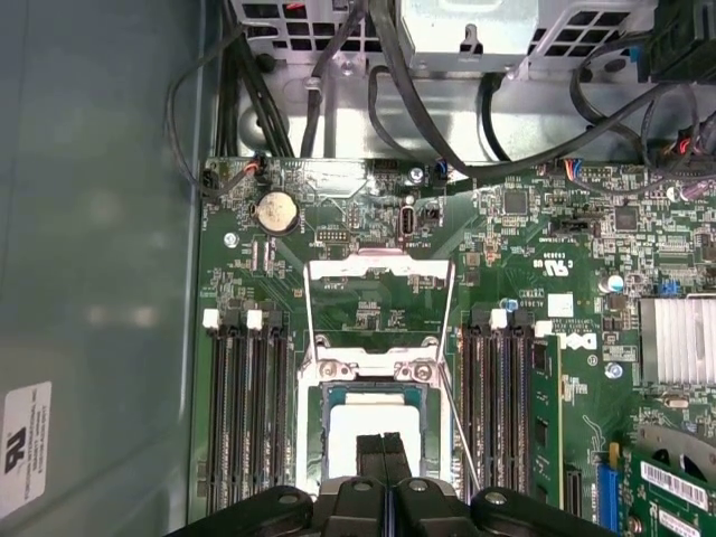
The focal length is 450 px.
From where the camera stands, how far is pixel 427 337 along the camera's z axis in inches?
8.78

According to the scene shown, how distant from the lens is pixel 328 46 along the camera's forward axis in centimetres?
23.4

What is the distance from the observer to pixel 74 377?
5.13 inches

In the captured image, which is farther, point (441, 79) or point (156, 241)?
point (441, 79)

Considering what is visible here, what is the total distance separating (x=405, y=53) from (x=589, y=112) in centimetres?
11.7

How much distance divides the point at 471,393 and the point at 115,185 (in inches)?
7.04

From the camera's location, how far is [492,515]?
0.096m

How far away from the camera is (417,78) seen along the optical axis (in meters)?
0.250

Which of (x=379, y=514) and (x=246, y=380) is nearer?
(x=379, y=514)

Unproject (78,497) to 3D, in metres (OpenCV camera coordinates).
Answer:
(-0.084, 0.068, 0.133)

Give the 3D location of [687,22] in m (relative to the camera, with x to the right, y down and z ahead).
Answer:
(0.124, -0.094, 0.165)

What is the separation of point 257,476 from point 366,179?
0.157 m

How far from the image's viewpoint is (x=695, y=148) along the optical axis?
0.743 feet

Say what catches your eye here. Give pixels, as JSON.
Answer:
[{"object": "seated cpu", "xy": [349, 437]}]

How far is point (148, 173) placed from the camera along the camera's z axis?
6.92 inches

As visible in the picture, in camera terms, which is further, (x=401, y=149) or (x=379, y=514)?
(x=401, y=149)

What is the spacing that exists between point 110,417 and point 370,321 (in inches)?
4.72

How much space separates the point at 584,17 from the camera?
0.211 meters
